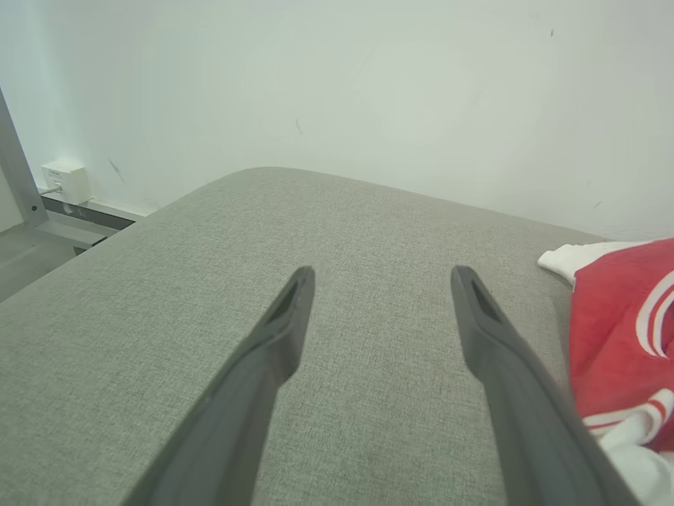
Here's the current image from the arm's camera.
> In this image, is the spot at pixel 486,117 over 100 cm away from the camera?
no
> Is the spot at pixel 631,265 or is the spot at pixel 36,58 the farther one from the camera?
the spot at pixel 36,58
> i need the depth for the small white socket box near 66,180
87.3 cm
> Is the spot at pixel 128,427 further away from the camera than the spot at pixel 8,171?
no
